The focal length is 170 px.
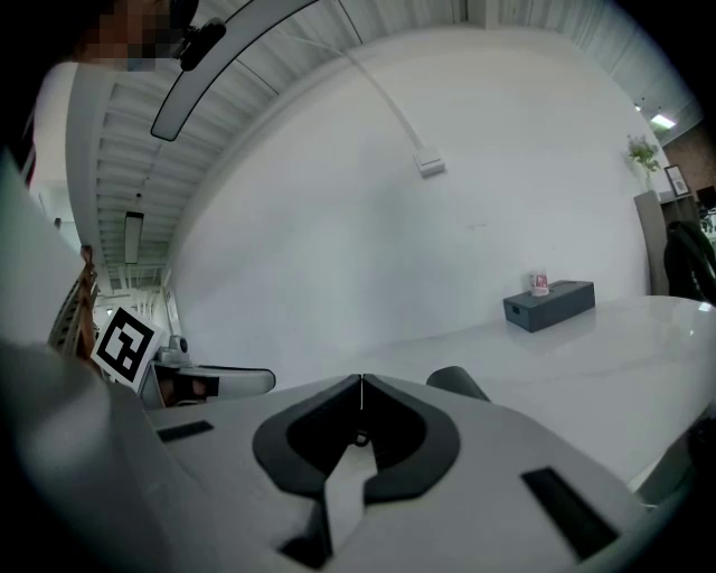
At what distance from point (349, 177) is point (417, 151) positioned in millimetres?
283

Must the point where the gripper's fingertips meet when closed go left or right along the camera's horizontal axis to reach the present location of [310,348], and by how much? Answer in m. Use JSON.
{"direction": "left", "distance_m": 0.219}

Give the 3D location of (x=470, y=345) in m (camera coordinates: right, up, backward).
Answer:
(0.292, -0.154, -0.392)

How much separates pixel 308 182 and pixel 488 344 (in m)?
0.91

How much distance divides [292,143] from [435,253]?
940mm

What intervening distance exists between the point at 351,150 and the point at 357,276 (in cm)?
55.2

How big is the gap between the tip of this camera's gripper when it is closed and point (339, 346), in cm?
59.9

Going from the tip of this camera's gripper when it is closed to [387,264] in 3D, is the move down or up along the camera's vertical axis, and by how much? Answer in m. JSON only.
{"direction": "up", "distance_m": 0.134}

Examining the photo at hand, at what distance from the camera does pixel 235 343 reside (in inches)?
37.63

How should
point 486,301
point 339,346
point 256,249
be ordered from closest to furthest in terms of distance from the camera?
point 486,301 → point 339,346 → point 256,249

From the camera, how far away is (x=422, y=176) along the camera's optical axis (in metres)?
0.52

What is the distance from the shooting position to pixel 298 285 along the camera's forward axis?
2.396 feet

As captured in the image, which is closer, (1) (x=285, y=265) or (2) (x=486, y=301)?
(2) (x=486, y=301)

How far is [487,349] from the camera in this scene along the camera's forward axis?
1.115 feet

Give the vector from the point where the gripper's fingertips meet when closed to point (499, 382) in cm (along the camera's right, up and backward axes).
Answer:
(25.0, -11.3, -11.7)

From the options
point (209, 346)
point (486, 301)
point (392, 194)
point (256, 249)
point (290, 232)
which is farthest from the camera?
point (209, 346)

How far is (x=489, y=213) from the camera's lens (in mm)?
457

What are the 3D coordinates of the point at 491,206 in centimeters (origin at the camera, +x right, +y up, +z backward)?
(44.0, 27.2, -45.2)

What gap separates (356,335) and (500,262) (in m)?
0.57

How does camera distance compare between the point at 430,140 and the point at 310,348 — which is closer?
the point at 430,140

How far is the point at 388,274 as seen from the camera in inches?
23.16

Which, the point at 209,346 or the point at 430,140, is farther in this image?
the point at 209,346

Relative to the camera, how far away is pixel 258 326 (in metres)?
0.85

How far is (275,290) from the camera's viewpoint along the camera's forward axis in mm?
783

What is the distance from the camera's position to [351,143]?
0.61 metres

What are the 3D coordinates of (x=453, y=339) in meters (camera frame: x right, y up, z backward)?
(0.281, -0.158, -0.463)

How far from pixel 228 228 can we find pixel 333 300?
3.059 feet
